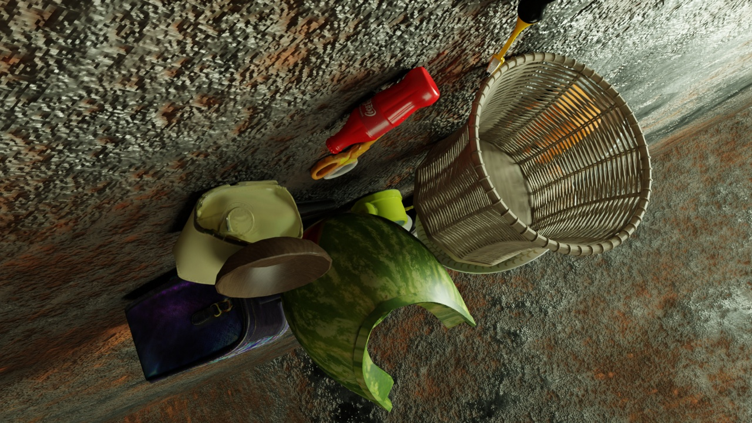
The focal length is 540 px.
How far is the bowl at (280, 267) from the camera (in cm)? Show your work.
Opposite edges: (215, 285), (330, 256)
Physical size ≈ 12.0 cm
Size in pixels = √((330 - 215)² + (285 - 256)²) = 119 px
Depth = focal length × physical size / size in pixels = 540 × 12.0 / 119 = 54.5 cm
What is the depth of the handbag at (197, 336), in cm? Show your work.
Opposite edges: (134, 342), (280, 296)
Physical size ≈ 23.0 cm
Size in pixels = √((280 - 134)² + (342 - 296)²) = 153 px
Depth = focal length × physical size / size in pixels = 540 × 23.0 / 153 = 81.2 cm
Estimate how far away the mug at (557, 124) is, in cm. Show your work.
Opposite edges: (523, 155), (590, 97)
Physical size ≈ 12.7 cm
Size in pixels = √((590 - 523)² + (155 - 97)²) = 89 px
Depth = focal length × physical size / size in pixels = 540 × 12.7 / 89 = 77.1 cm
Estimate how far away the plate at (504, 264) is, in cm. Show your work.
Opposite edges: (414, 198), (548, 250)
Physical size ≈ 22.0 cm
Size in pixels = √((548 - 414)² + (250 - 198)²) = 144 px
Depth = focal length × physical size / size in pixels = 540 × 22.0 / 144 = 82.5 cm
